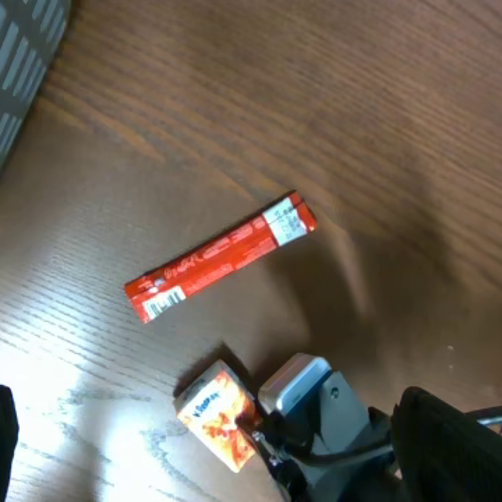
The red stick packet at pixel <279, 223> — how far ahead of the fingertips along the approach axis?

0.260 m

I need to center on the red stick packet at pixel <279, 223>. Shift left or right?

right

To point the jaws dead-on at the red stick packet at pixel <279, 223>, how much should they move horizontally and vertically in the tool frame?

0.062 m right, 0.066 m down

